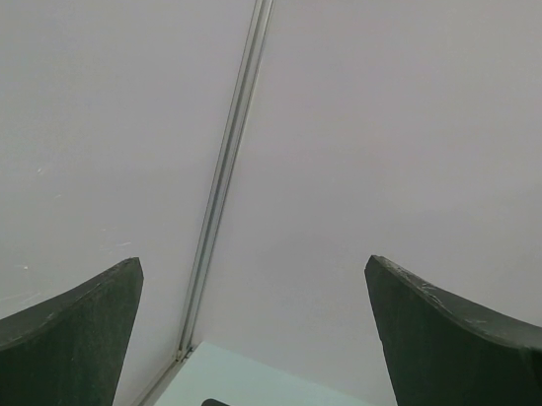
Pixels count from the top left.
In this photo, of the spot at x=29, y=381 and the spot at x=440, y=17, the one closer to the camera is the spot at x=29, y=381.
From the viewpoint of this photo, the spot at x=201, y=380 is seventy-nine centimetres away.
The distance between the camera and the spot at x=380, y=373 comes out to eighty-four centimetres.
